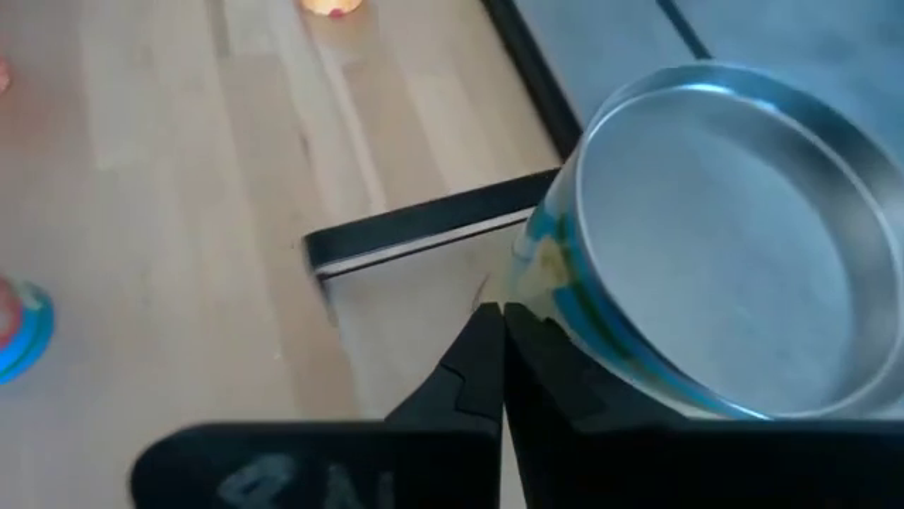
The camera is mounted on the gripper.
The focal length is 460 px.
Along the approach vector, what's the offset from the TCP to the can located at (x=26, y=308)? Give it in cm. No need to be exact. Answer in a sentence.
The fingertips would come level with the can located at (x=26, y=308) after a forward move of 14 centimeters.
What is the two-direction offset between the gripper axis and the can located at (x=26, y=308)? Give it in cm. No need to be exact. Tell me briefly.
You'd move 26 centimeters to the left and 7 centimeters down.
